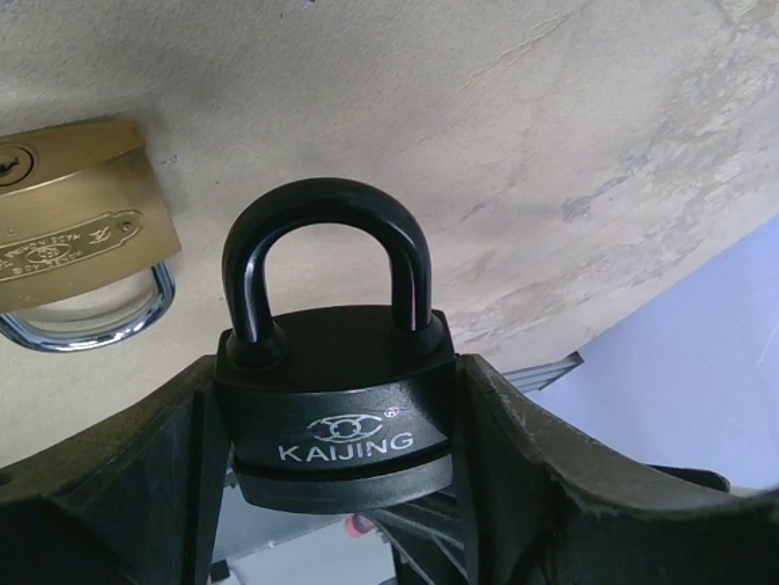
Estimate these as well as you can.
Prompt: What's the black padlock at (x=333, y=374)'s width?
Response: 0.051 m

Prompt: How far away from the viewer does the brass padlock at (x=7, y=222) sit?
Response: 0.138 m

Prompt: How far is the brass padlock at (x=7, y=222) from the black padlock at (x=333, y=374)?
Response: 0.088 m

